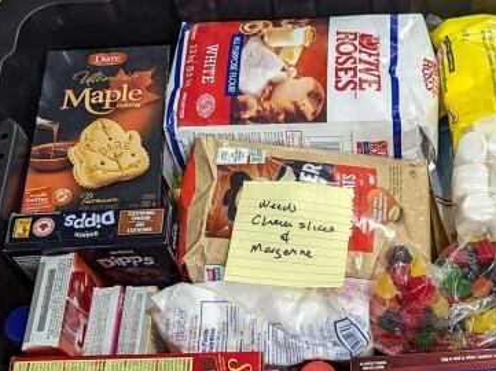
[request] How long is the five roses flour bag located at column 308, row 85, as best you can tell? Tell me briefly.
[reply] About 9.5in.
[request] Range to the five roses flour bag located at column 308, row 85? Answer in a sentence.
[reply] The depth is 32.6in.
